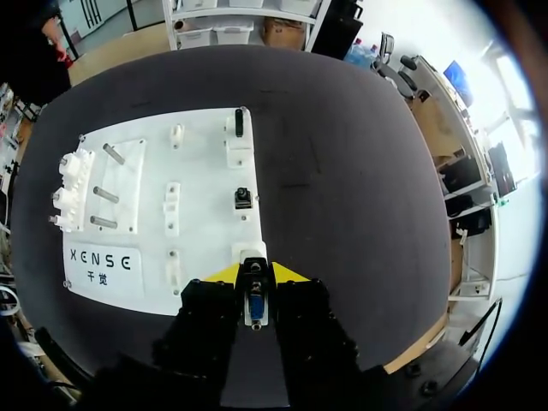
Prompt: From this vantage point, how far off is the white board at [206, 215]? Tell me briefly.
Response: The distance from the camera to the white board at [206, 215] is 0.183 m.

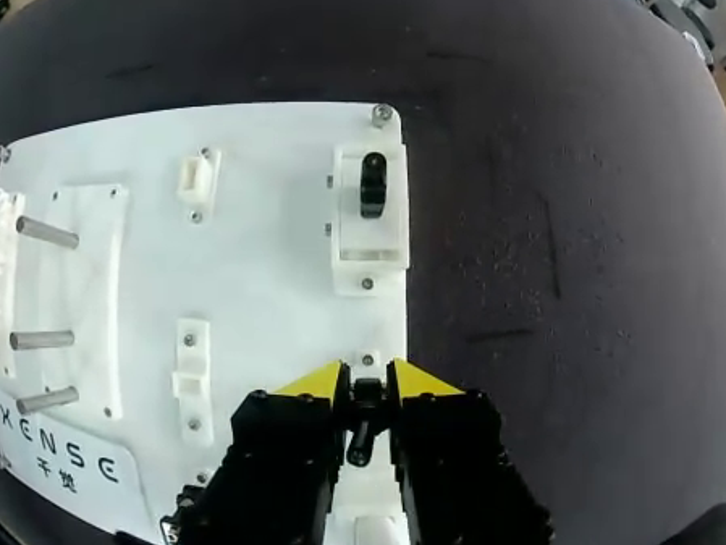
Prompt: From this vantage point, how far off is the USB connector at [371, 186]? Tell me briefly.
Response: The distance from the camera to the USB connector at [371, 186] is 0.104 m.

